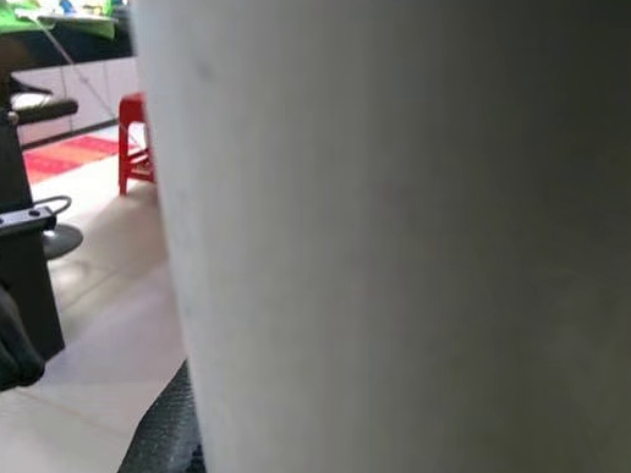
Q: Is the distance from the camera to the spot at column 135, row 455 smaller than the distance from the camera to the spot at column 15, row 348? Yes or no?
A: Yes
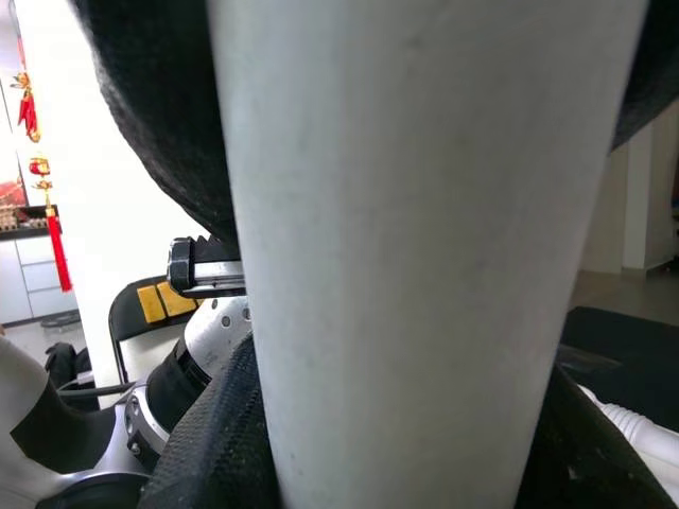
Q: Is the distance from the camera to the spot at column 518, row 175 smaller than the distance from the camera to the spot at column 75, row 432? Yes or no?
A: Yes
